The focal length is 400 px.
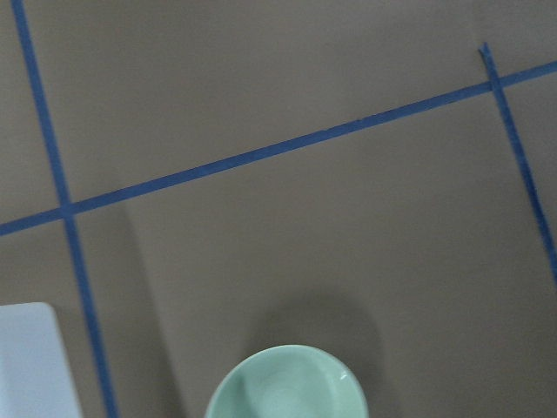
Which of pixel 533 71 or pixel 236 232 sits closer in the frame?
pixel 236 232

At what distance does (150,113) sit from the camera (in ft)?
1.171

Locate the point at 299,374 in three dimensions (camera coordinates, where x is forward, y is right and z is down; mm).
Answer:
(341, 18, 138)

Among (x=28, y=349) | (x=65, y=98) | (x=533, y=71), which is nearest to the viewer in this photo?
(x=28, y=349)

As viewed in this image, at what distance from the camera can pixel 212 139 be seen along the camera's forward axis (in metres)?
0.358

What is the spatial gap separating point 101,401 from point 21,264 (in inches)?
5.23

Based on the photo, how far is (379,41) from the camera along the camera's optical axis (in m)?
0.375

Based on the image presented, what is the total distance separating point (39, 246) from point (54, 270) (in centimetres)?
2.4

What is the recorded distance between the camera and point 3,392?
1.077 ft

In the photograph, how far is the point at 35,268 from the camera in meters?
0.340

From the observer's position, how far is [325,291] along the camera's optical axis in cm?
35.2

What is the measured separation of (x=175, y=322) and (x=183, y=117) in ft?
0.585

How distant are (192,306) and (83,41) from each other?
0.833ft

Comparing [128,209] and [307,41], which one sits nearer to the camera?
[128,209]

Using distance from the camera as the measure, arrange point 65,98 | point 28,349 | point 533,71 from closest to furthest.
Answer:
point 28,349 → point 65,98 → point 533,71

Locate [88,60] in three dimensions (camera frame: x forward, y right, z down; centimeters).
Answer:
(35.8, -16.9, -13.4)

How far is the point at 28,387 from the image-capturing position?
0.330 meters

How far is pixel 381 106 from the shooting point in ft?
1.212

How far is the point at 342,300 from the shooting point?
13.88 inches

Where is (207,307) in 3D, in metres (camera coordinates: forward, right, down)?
(0.345, -0.061, 0.082)

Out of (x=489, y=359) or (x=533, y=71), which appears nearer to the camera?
(x=489, y=359)

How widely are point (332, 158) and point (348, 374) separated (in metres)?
0.182

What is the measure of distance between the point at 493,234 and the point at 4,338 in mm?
430
